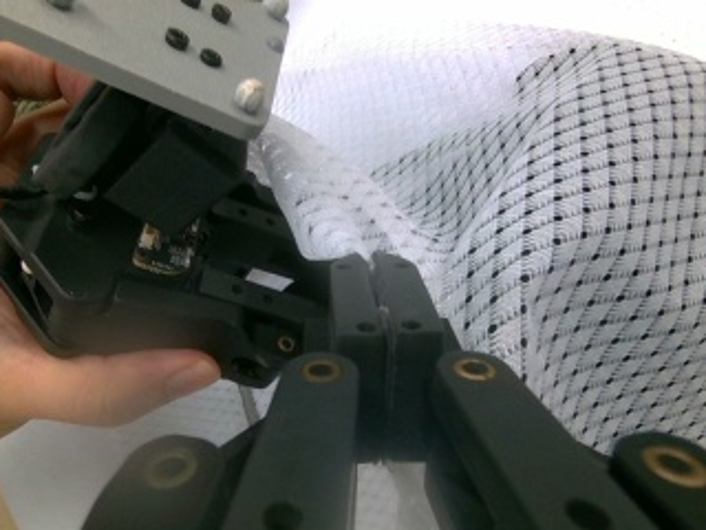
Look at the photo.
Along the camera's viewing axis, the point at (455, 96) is 27.2 cm out.
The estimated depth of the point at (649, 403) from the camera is 15.4 cm.
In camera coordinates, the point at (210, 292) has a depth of 13.0 cm.
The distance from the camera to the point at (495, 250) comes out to 13.2 cm.
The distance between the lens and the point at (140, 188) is 10.2 cm.
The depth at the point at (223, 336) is 12.9 cm.
